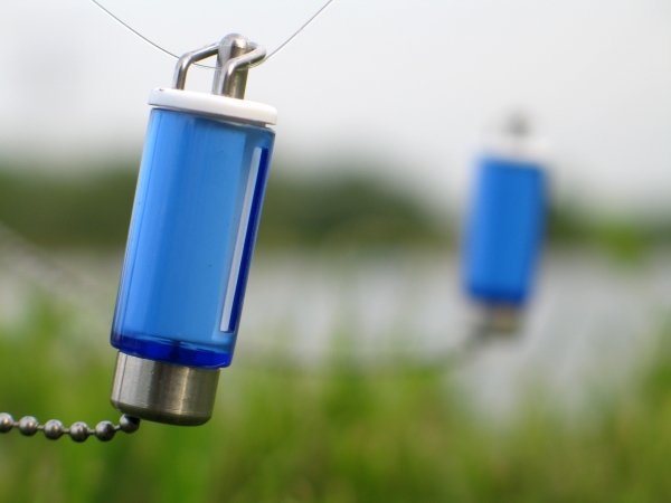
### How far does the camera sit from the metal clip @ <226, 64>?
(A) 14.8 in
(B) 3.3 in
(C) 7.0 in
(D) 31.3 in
C

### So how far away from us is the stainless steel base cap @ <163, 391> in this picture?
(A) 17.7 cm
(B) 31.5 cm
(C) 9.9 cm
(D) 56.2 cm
A

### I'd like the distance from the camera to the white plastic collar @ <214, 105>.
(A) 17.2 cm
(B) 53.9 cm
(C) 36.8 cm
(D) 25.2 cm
A

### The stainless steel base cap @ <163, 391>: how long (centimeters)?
1.3 cm

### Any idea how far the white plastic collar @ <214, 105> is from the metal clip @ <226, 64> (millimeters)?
8 mm

